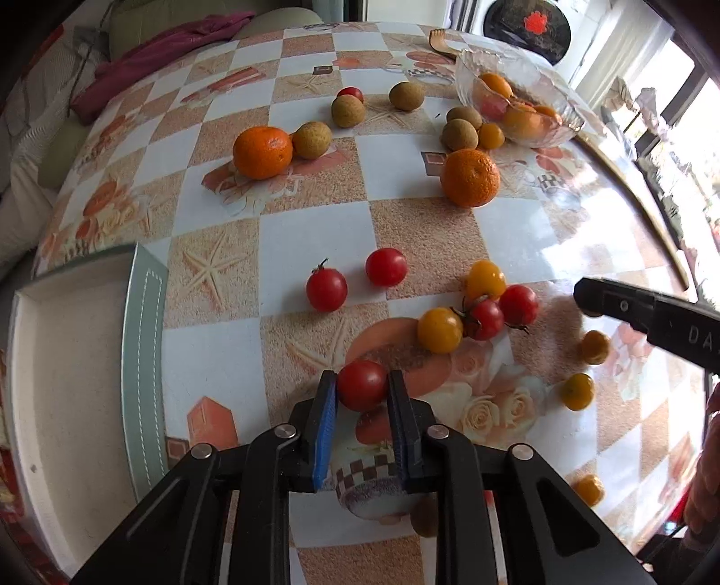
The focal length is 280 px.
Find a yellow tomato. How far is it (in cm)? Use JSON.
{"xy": [438, 327], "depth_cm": 12.0}
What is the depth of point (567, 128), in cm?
13.8
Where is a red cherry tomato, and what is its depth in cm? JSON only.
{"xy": [326, 289], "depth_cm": 12.5}
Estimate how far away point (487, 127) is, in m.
0.16
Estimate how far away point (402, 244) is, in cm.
15.0
